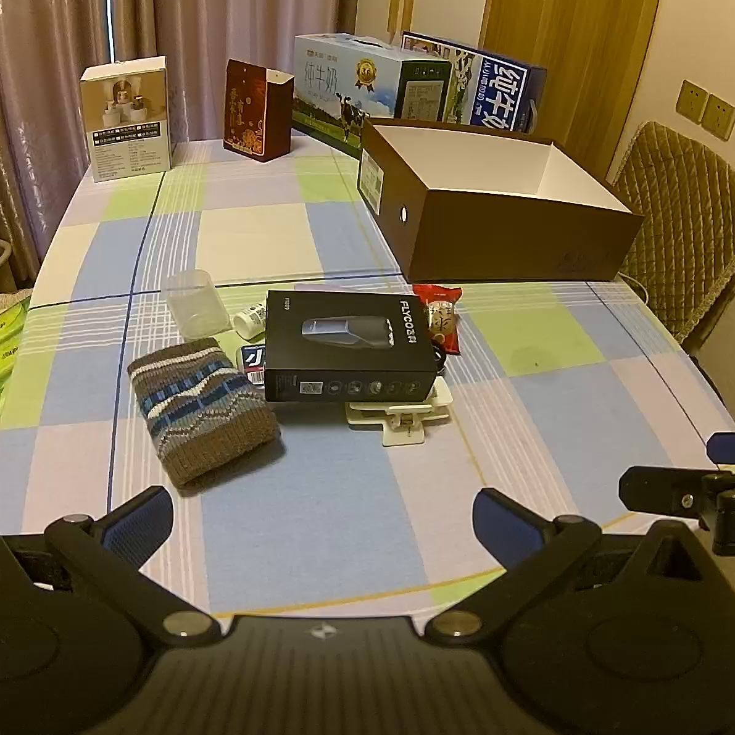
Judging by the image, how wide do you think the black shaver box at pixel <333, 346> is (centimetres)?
9 centimetres
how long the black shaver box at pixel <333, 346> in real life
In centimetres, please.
12 centimetres
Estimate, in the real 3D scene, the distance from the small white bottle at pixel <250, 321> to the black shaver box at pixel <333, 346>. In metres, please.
0.12 metres
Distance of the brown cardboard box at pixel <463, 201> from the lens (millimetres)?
441 millimetres
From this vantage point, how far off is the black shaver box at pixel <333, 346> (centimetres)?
33 centimetres
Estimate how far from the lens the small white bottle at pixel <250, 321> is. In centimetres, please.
42 centimetres
